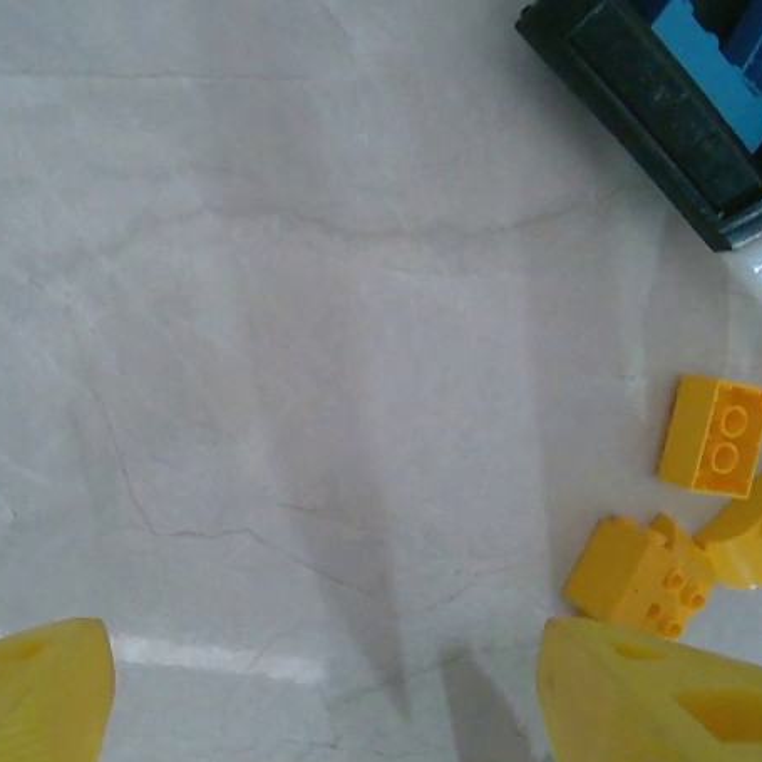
The left-right offset of the studs-up yellow brick @ (x=719, y=422) with respect to the end effector is seventeen centimetres right.
In the pointing direction, the distance still to close between the jaws and the studs-up yellow brick @ (x=719, y=422) is seventeen centimetres.
